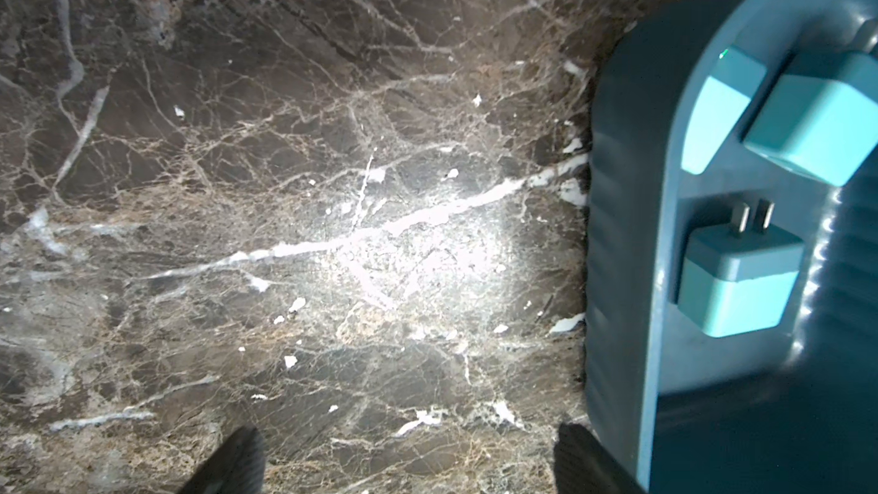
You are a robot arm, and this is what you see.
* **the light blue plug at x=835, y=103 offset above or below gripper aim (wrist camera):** 1.9 inches up
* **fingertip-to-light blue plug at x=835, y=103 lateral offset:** 6.9 inches to the right
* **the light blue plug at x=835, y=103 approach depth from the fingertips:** 4.2 inches
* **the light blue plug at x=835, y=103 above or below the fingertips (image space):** above
